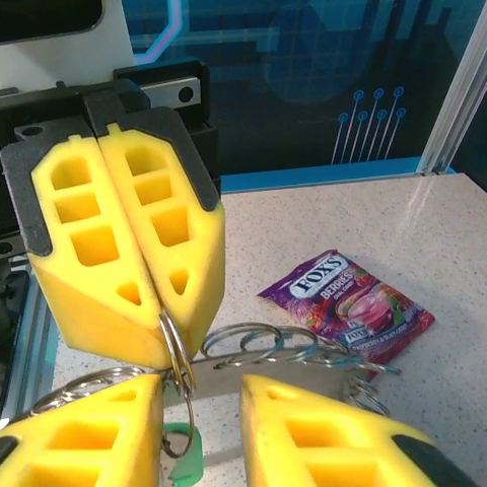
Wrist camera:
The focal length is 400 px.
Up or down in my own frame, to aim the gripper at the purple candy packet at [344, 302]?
Down.
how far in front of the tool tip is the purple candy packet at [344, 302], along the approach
About 32.7 centimeters.
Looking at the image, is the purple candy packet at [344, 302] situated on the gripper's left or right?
Right.
